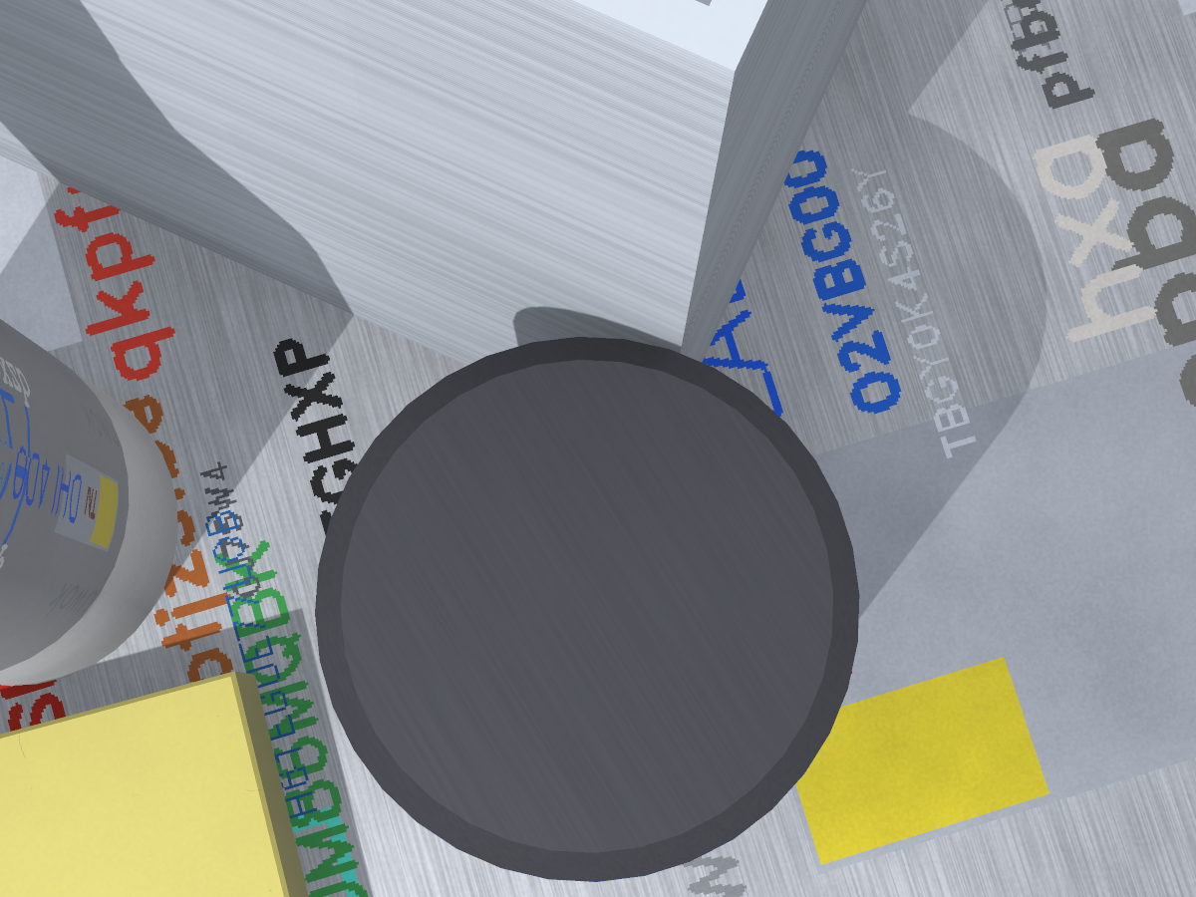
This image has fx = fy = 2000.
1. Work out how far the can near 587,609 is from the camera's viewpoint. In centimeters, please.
26.7 centimeters
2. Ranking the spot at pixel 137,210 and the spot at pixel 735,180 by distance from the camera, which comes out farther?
the spot at pixel 137,210
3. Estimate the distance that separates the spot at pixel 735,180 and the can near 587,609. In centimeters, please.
6.6 centimeters
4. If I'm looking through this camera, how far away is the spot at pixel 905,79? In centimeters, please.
39.2 centimeters
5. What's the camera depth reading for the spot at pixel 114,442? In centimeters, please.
33.6 centimeters
